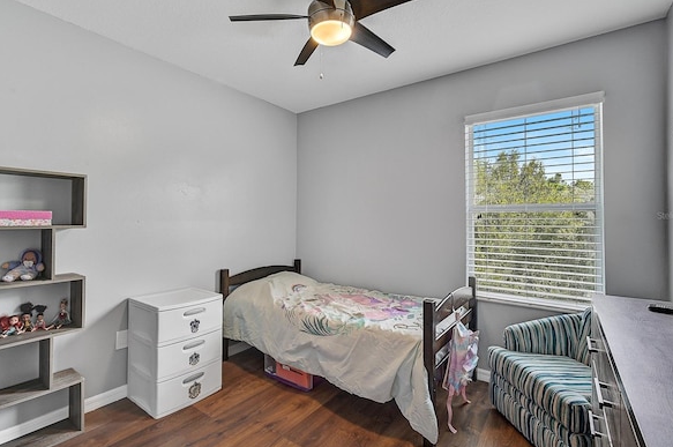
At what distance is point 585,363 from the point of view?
85.9 inches

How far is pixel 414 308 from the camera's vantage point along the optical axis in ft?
9.17

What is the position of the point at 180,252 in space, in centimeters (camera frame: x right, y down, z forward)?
(-136, 25, 290)

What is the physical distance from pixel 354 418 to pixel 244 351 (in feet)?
5.03

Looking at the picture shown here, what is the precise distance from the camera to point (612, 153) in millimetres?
2347

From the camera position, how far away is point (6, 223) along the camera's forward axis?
5.96ft

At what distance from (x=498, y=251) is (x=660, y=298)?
39.1 inches

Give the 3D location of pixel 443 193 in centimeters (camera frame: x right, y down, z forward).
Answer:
(96, -27, 305)

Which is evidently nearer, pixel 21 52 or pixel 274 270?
pixel 21 52

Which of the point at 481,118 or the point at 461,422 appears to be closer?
the point at 461,422

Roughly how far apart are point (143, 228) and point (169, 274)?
0.45 meters

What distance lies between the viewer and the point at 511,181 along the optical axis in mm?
2768

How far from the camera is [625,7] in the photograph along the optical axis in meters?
2.07

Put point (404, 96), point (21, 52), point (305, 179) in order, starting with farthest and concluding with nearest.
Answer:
point (305, 179) > point (404, 96) > point (21, 52)

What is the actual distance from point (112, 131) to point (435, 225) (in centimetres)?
274

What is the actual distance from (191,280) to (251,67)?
1937mm

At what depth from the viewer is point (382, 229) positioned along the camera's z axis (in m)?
3.44

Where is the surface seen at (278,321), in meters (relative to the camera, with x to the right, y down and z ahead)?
(-0.47, 0.80, 2.76)

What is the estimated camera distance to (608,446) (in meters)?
1.17

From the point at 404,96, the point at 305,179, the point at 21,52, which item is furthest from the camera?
the point at 305,179

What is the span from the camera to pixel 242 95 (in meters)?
3.41

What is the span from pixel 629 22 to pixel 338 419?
3272 mm

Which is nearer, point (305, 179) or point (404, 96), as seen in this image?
point (404, 96)
